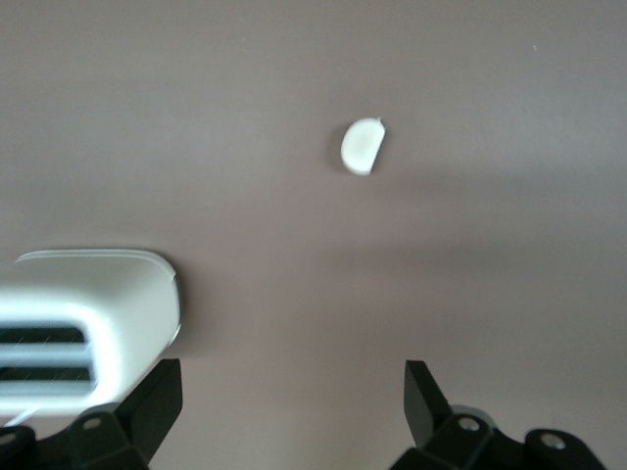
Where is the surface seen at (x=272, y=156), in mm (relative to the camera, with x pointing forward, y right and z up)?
(475, -55, 104)

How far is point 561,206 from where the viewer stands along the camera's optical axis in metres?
0.48

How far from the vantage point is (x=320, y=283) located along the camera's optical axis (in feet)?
1.67

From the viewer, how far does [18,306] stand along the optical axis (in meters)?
0.35

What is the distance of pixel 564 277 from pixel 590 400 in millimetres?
196

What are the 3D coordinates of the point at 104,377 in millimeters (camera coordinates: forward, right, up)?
(373, -210, -137)

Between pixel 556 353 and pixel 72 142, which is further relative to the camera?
pixel 556 353

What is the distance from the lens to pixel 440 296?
51.1cm

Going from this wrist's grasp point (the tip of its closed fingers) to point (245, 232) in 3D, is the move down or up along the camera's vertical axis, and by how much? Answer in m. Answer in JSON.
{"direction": "up", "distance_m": 0.071}

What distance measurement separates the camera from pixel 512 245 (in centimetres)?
49.5

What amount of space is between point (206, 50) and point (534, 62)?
0.39 m

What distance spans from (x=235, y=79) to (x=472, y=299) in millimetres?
416

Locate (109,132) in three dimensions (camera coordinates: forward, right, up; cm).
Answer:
(47.1, -25.9, 13.3)

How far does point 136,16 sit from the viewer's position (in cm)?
44.2

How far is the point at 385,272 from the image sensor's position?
1.657ft

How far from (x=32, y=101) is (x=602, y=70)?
690 mm

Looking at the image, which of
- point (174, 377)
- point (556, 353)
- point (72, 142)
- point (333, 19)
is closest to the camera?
point (174, 377)

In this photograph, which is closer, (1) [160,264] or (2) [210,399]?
(1) [160,264]

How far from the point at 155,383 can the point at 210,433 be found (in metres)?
0.51

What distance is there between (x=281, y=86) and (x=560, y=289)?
1.480 ft

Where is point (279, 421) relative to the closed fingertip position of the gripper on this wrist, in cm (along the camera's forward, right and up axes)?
(39.0, -4.4, -20.5)

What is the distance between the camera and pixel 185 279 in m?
0.51

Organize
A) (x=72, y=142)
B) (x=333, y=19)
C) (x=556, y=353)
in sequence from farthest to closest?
(x=556, y=353) > (x=72, y=142) > (x=333, y=19)

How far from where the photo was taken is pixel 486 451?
96mm

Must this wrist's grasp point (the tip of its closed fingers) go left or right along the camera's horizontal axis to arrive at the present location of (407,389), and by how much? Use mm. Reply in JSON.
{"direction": "right", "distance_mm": 46}

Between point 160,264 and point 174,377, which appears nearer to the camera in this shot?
point 174,377

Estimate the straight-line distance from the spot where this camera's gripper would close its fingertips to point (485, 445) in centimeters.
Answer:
8.7
